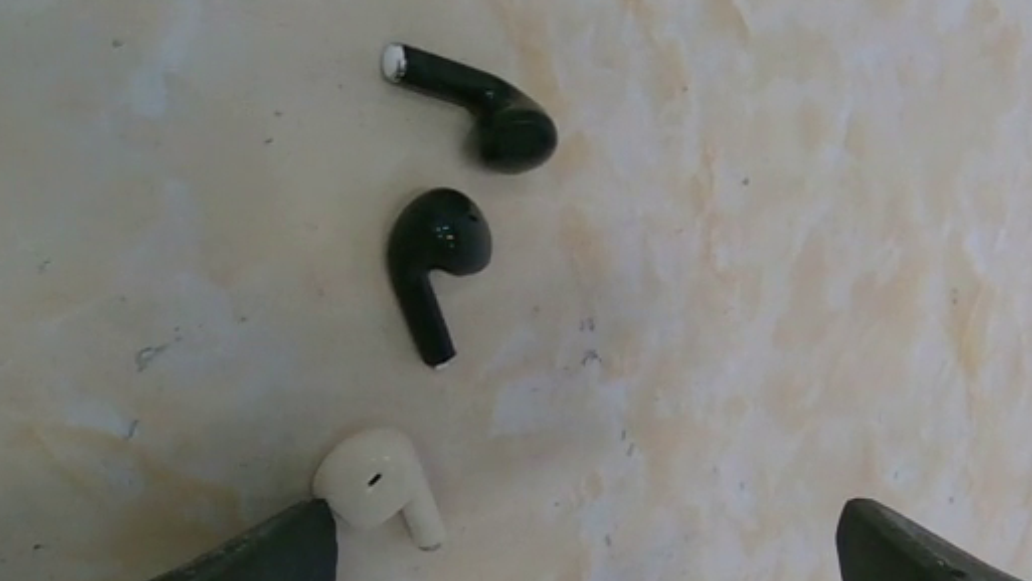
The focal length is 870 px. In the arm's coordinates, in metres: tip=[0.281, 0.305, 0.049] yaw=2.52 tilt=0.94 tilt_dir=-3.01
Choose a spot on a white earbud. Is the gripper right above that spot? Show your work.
White earbud: pixel (373, 485)
Where the gripper would land: (466, 464)
Error right in the picture ≈ -0.021 m
Error up in the picture ≈ 0.001 m
Picture right, in the arm's axes = (cos(yaw), sin(yaw)) = (cos(2.52), sin(2.52)) = (-0.813, 0.582)
Picture up, in the arm's axes = (-sin(yaw), cos(yaw)) = (-0.582, -0.813)
Move = error right × picture right + error up × picture up = -0.021 × (-0.813, 0.582) + 0.001 × (-0.582, -0.813) = (0.016, -0.013) m
Target = tip + move = (0.281, 0.305) + (0.016, -0.013) = (0.297, 0.292) m
Distance to move = √(0.016² + (-0.013)²) = 0.021 m
Lined up (within 0.02 m)? 0.021 ≥ 0.02, so no
